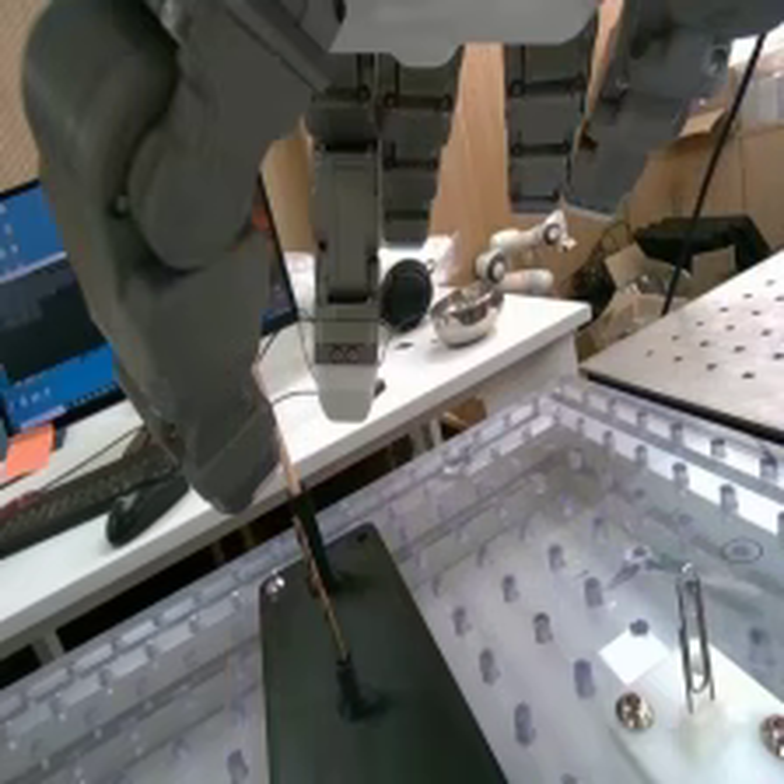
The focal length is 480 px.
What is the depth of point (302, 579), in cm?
25.6
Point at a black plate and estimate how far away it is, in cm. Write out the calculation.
Location: (376, 673)
Endpoints: (268, 738), (436, 652)
Size in pixels = √((436 − 268)² + (738 − 652)²) = 189 px
Physical size ≈ 6.7 cm
Depth = focal length × physical size ÷ size in pixels = 480 × 6.7 ÷ 189 = 17.0 cm
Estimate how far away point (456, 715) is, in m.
0.159
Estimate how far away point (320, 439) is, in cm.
63.9
